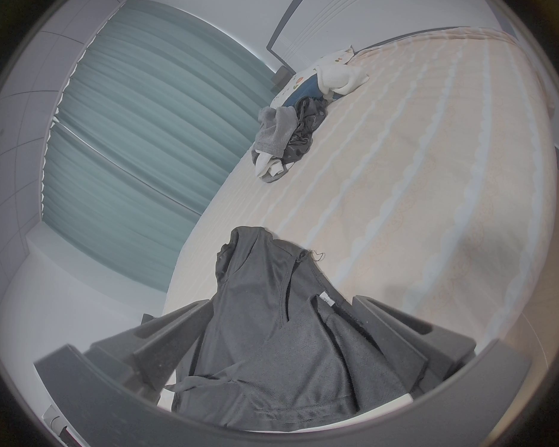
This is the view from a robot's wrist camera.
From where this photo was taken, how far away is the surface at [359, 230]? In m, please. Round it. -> 0.17 meters or so.
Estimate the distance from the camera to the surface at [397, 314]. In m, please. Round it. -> The camera is 0.06 meters from the surface at [397, 314].
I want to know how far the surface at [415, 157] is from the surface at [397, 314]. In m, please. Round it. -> It comes to 0.19 meters.
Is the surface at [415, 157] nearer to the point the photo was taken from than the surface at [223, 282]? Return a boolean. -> true
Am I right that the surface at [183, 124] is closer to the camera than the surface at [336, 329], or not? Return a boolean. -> false
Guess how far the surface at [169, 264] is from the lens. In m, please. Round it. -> I'd estimate 1.84 meters.
